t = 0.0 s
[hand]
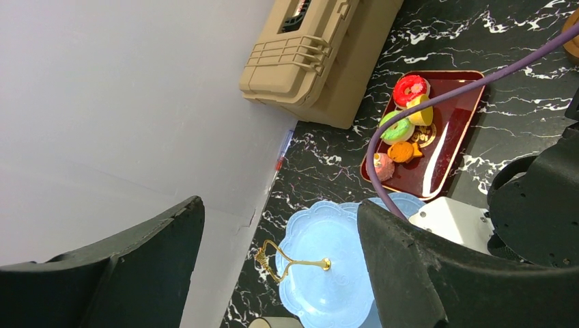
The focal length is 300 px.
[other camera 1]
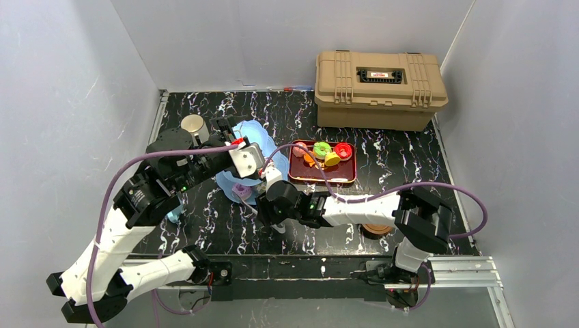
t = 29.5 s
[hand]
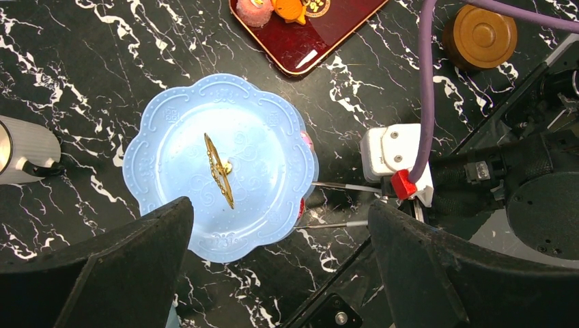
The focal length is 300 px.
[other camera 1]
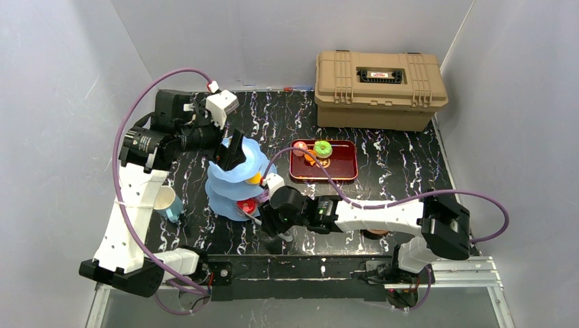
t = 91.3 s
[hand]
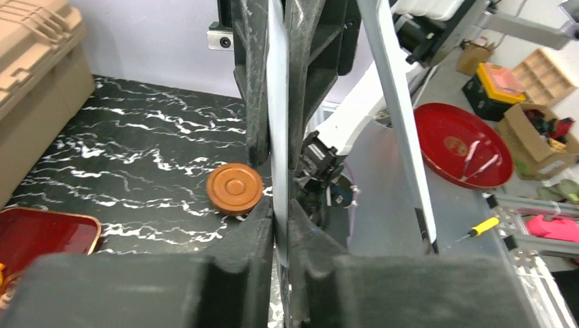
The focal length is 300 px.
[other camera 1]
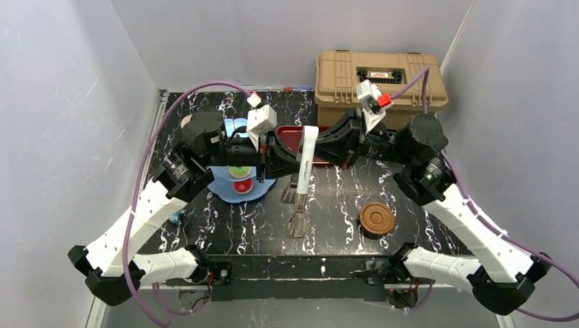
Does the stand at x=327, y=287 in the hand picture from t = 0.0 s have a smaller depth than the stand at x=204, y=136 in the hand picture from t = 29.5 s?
no
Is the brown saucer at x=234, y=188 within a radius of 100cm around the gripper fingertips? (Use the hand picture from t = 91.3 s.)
yes
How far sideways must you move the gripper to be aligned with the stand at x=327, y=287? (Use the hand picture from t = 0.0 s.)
right 5.5cm
